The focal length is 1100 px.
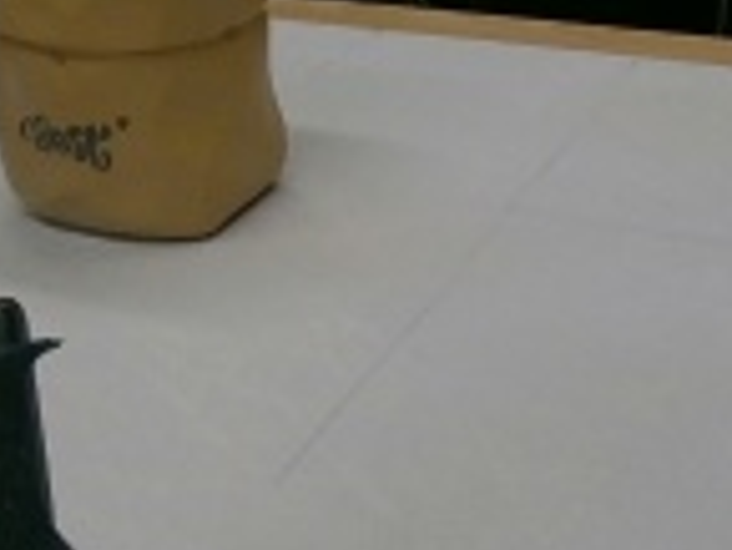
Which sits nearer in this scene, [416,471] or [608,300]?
[416,471]

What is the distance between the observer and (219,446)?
24.3cm

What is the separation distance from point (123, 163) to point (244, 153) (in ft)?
0.115

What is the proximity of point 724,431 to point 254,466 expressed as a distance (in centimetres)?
10.2

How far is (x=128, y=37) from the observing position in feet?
0.975

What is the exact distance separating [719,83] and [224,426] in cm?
26.3

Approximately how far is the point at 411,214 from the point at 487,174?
0.123ft

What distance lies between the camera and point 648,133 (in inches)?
14.96

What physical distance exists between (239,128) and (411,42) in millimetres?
174

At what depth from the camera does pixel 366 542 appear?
0.699 feet

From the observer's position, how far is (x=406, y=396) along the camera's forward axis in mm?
254

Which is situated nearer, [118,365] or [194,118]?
[118,365]

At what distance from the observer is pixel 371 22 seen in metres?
0.570

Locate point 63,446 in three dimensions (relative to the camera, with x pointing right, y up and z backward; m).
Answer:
(-0.065, -0.038, -0.248)

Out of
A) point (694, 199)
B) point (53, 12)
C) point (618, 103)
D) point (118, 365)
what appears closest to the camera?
point (118, 365)

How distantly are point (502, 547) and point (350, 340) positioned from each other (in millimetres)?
83

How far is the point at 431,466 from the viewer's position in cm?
23.1

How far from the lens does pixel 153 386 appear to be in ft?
0.873

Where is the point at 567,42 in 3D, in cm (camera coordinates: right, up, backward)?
(9.5, 10.8, -50.7)

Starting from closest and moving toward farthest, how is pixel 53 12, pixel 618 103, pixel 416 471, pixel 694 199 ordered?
pixel 416 471, pixel 53 12, pixel 694 199, pixel 618 103

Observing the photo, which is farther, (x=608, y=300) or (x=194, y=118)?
(x=194, y=118)

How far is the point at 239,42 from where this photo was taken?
0.317 metres

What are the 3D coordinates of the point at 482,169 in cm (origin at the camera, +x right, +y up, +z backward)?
(3.9, 3.5, -36.0)
